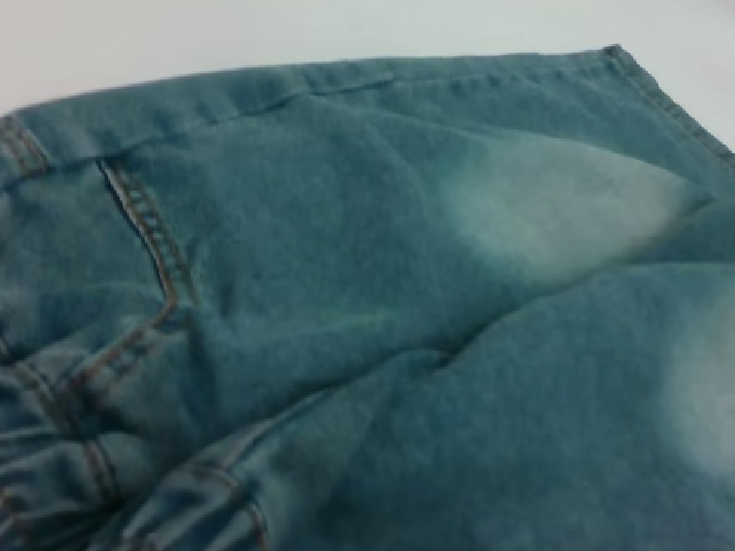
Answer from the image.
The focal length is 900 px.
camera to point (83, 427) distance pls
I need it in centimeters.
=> 22.4 centimeters
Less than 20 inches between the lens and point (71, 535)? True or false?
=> true
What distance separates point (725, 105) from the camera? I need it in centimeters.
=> 59.0 centimeters
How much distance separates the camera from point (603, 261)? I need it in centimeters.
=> 39.4 centimeters
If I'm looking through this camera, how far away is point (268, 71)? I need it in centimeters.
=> 36.4 centimeters
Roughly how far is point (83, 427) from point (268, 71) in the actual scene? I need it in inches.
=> 7.4 inches
